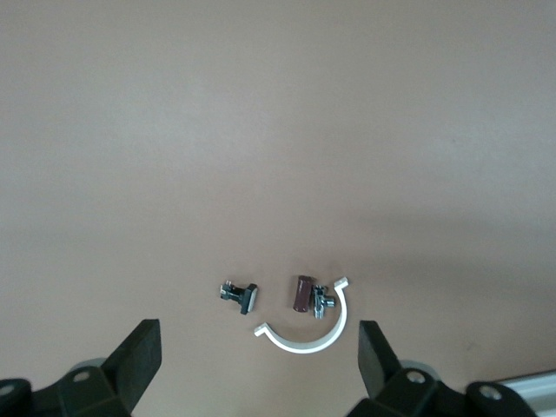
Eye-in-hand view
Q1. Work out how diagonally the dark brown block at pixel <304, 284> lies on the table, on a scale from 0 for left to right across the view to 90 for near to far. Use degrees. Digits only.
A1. 82

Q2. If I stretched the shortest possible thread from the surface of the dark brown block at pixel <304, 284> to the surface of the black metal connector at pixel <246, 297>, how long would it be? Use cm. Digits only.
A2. 7

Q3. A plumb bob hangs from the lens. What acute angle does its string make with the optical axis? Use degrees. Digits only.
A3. 8

